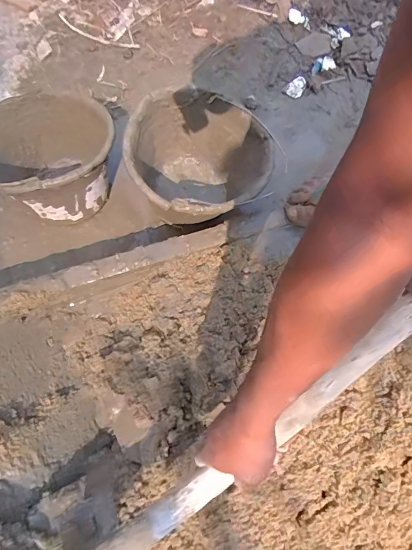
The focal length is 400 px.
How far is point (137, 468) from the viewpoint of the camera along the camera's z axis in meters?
0.683

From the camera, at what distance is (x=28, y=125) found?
0.882 metres

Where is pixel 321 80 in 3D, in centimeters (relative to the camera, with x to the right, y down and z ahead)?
(33.6, -56.2, 113.9)

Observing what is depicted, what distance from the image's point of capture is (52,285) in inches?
30.18

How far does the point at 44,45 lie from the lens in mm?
1131

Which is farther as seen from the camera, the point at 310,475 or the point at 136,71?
the point at 136,71

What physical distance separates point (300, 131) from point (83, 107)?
0.584 meters

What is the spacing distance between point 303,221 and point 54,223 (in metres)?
0.575

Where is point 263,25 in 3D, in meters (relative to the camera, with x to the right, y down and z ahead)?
(0.177, -0.760, 1.194)

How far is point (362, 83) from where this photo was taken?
1.133 meters

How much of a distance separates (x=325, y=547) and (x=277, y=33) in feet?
4.201

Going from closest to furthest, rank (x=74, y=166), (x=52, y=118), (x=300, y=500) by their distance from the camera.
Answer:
(x=300, y=500) < (x=52, y=118) < (x=74, y=166)

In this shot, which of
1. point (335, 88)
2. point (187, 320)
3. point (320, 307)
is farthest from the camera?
point (335, 88)

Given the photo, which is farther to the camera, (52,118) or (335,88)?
(335,88)

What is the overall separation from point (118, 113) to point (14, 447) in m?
0.850

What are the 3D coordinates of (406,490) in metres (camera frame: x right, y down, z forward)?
(0.313, 0.336, 0.629)

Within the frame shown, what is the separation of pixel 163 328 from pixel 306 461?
1.088 ft

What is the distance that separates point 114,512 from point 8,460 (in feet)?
0.704

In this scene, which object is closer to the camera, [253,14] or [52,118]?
[52,118]

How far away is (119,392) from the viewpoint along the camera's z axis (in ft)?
2.320

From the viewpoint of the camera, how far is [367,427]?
64.9 centimetres

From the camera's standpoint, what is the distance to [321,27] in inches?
47.21

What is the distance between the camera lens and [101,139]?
996 mm
